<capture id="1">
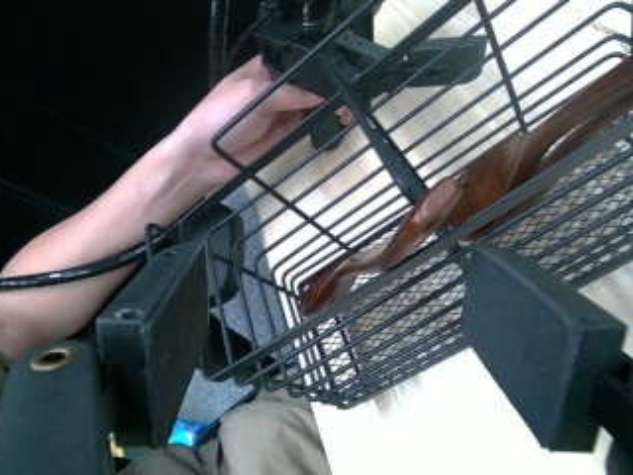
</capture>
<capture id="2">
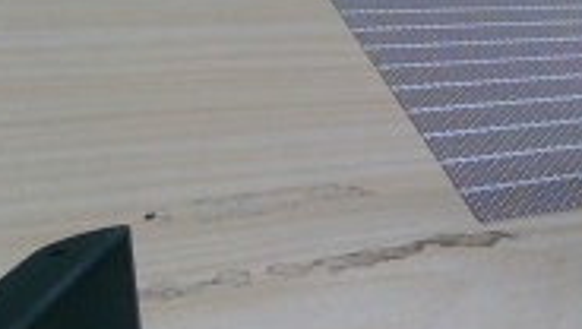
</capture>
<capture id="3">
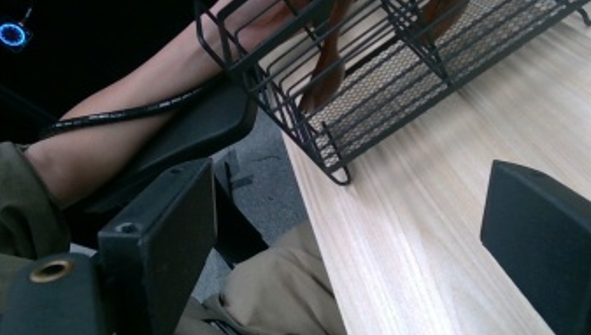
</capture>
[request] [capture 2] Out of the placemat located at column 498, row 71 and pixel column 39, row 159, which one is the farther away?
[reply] placemat located at column 498, row 71
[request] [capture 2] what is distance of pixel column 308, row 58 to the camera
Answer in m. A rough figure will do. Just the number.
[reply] 0.24
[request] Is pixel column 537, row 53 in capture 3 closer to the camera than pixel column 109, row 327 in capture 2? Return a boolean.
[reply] False
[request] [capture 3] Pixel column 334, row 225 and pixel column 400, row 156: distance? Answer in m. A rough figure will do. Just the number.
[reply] 0.07
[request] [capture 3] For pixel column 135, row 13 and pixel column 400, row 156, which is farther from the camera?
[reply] pixel column 135, row 13
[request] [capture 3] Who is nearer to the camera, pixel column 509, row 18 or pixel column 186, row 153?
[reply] pixel column 509, row 18
